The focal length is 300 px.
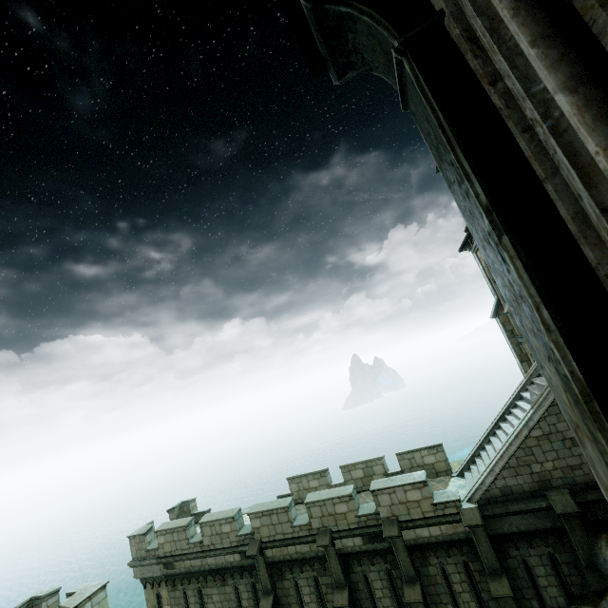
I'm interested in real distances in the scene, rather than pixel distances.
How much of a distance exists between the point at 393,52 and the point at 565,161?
0.66 metres

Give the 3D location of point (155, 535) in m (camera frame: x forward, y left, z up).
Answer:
(17.36, 8.49, -13.21)

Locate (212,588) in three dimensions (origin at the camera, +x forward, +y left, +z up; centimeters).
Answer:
(1457, 439, -1364)

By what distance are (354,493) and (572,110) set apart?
14647 mm

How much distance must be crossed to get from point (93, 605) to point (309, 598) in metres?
8.07

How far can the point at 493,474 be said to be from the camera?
35.6 ft

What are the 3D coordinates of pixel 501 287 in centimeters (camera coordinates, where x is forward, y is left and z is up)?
(105, -68, 6)

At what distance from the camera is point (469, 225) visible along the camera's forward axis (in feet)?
3.62

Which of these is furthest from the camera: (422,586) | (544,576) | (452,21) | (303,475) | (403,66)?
(303,475)

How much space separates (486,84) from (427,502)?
13723mm

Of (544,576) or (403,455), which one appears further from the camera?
(403,455)

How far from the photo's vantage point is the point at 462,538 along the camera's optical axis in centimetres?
1073

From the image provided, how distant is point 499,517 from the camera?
1034 centimetres

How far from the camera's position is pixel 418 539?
11.3m

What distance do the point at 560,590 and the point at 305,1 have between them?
15.8m

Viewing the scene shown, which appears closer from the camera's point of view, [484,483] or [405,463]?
[484,483]

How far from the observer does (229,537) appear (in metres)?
14.3

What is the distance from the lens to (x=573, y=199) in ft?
2.56

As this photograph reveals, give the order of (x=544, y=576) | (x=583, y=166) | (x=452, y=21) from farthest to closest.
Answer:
(x=544, y=576) > (x=452, y=21) > (x=583, y=166)

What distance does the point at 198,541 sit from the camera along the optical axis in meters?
14.8

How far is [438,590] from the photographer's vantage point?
11055 mm

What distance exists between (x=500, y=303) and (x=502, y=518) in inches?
482

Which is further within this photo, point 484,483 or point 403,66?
point 484,483
